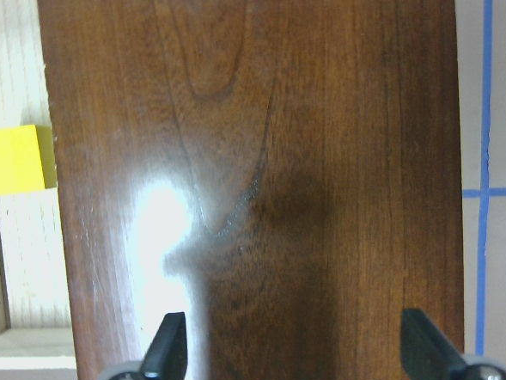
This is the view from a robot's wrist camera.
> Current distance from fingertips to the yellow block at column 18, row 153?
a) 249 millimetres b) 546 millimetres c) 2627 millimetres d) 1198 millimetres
a
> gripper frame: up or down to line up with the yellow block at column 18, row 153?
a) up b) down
a
